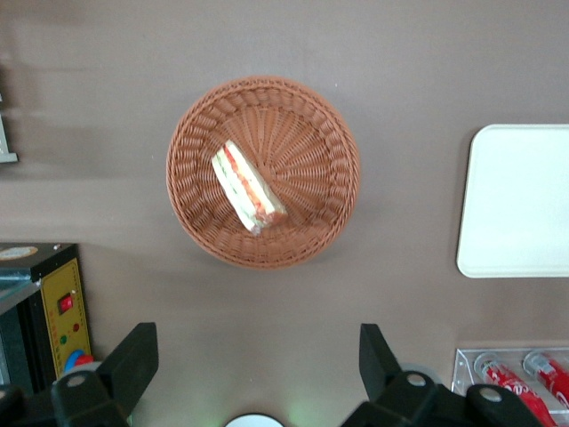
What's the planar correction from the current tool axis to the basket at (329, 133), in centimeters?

Aligning the claw with the basket at (329, 133) in the gripper's own frame takes 8.0 cm right and 11.9 cm up.

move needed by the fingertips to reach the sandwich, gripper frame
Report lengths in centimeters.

The three-part move needed to put the fingertips on the sandwich is 4.2 cm left, 4.1 cm up and 33.7 cm forward.

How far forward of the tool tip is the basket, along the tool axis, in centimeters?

In the pointing direction, the distance still to close between the jaws and the basket is 39.2 cm.

